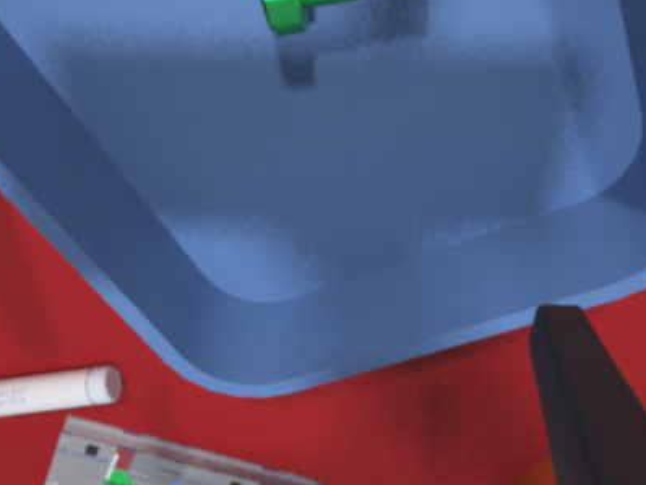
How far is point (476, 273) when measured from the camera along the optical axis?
0.734ft

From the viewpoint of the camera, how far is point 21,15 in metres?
0.195

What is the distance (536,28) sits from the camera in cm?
19.0

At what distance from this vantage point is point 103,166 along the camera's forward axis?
218 mm

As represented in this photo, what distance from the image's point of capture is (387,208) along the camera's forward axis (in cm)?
23.1

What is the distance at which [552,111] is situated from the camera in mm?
205

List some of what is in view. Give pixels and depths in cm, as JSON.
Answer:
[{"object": "marker", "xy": [39, 393], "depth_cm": 28.7}, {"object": "tray", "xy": [315, 140], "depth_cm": 21.6}]

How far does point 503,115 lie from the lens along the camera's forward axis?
207mm

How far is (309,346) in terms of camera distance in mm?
235
